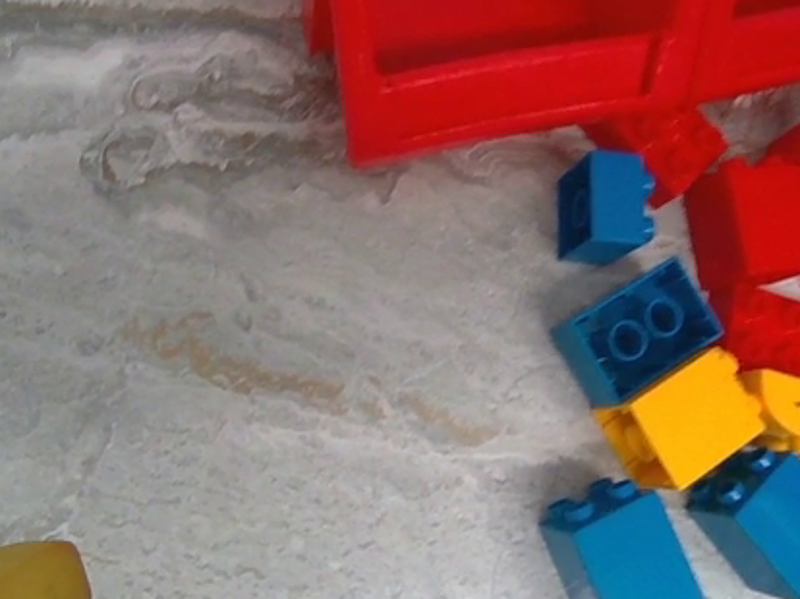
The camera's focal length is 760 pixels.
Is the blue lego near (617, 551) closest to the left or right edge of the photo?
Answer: Right
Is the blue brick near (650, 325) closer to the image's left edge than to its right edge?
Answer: No
